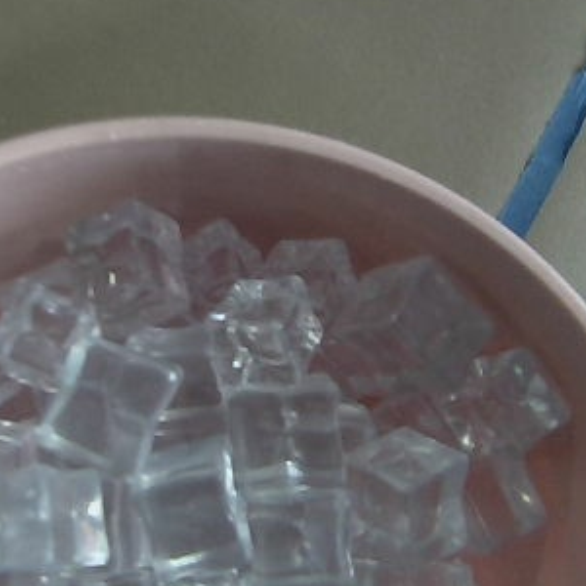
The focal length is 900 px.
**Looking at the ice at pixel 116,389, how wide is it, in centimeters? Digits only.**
2.1

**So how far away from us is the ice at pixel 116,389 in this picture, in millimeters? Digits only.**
189

